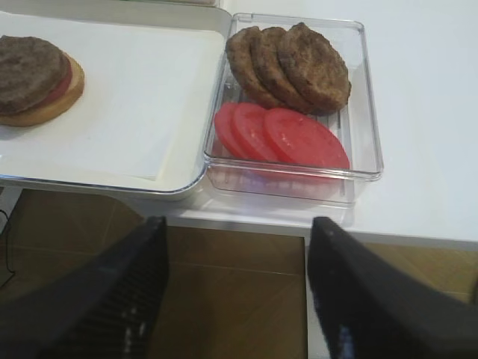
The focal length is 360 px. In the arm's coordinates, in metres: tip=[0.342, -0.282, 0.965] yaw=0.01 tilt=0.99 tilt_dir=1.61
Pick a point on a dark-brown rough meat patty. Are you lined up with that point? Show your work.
Dark-brown rough meat patty: at (33, 65)
Going straight down, the gripper lands at: (247, 334)
Offset right in the picture ≈ -0.192 m
Offset up in the picture ≈ 0.219 m
Picture right, in the arm's axes = (cos(yaw), sin(yaw)) = (cos(0.01), sin(0.01)) = (1.000, 0.010)
Picture up, in the arm's axes = (-sin(yaw), cos(yaw)) = (-0.010, 1.000)
Move = offset right · picture right + offset up · picture up = -0.192 · (1.000, 0.010) + 0.219 · (-0.010, 1.000) = (-0.194, 0.217) m
New position = tip + move = (0.342, -0.282) + (-0.194, 0.217) = (0.148, -0.065) m
Length of the move = √((-0.194)² + 0.217²) = 0.291 m
Lined up (within 0.02 m)? 0.291 ≥ 0.02, so no
